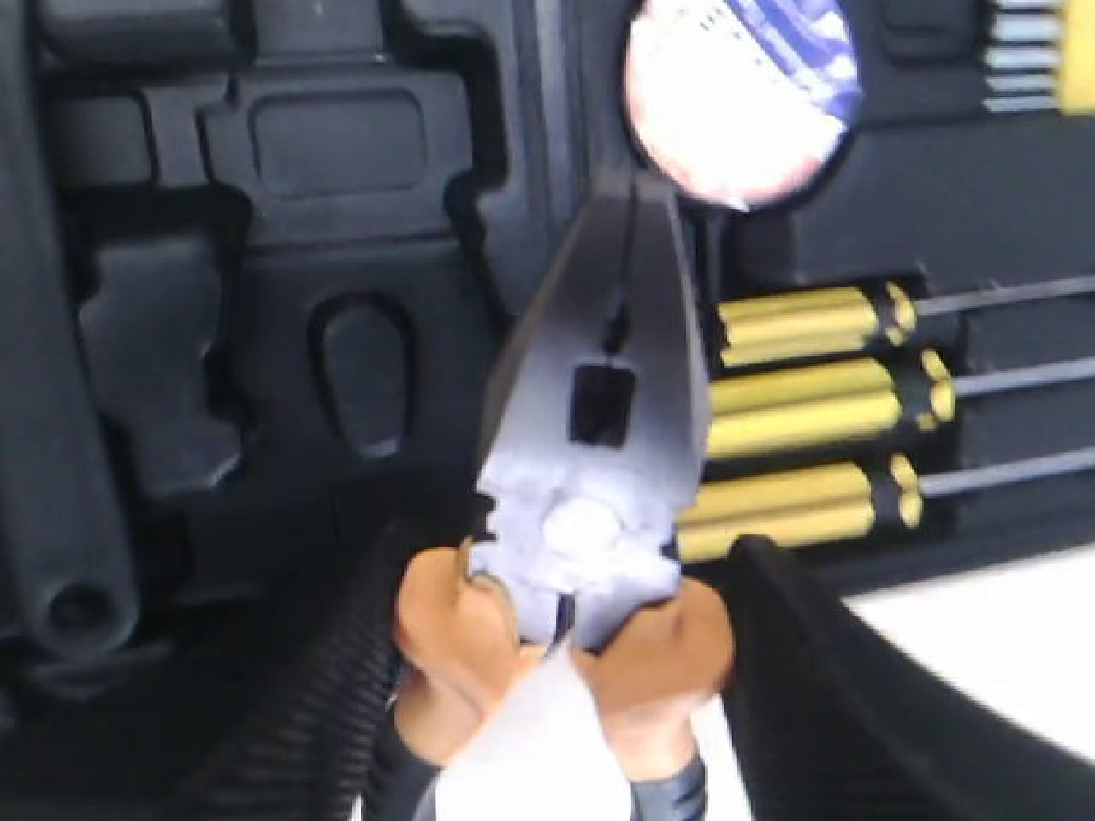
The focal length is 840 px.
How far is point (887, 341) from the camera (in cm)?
22.2
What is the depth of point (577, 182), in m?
0.183
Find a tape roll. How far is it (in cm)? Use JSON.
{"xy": [739, 88], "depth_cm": 18.3}
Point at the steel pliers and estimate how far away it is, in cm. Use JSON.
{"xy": [592, 445], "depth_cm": 9.7}
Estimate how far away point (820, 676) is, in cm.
8.2
